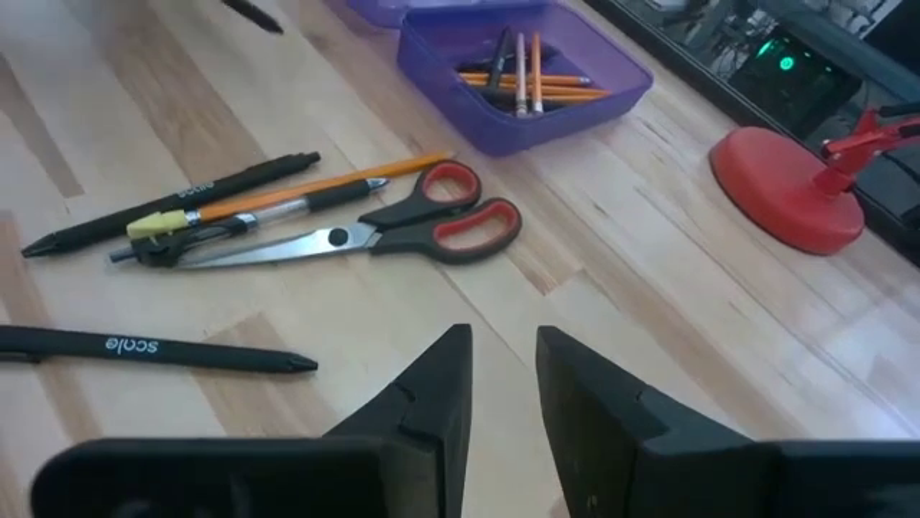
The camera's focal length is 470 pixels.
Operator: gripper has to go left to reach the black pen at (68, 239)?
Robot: Yes
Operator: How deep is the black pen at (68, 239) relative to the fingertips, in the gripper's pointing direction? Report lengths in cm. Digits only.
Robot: 10.0
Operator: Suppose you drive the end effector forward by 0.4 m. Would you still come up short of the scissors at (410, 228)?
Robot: No
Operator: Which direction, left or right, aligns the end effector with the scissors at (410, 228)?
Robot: left
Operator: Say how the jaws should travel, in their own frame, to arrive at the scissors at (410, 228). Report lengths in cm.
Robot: left: 4.2, then down: 2.1, then forward: 16.4
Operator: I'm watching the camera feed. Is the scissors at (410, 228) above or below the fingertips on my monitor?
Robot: Above
